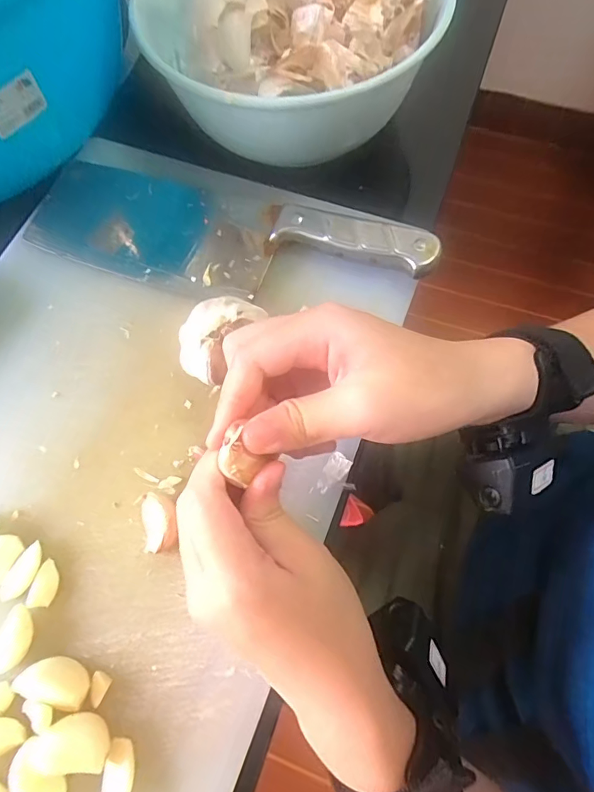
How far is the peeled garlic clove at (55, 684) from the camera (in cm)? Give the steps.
Edge pixels: (11, 684), (90, 684)
Real size parallel to the image plane ≈ 3.8 cm
Apparent size = 90 - 11 = 79 px
Focal length ≈ 460 px
Distance from the camera = focal length · real size / apparent size = 460 · 3.8 / 79 = 22.1 cm
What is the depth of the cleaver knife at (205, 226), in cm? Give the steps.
Edge pixels: (41, 202), (420, 276)
Real size parallel to the image plane ≈ 25.7 cm
Apparent size = √((420 - 41)² + (276 - 202)²) = 386 px
Distance from the camera = focal length · real size / apparent size = 460 · 25.7 / 386 = 30.6 cm
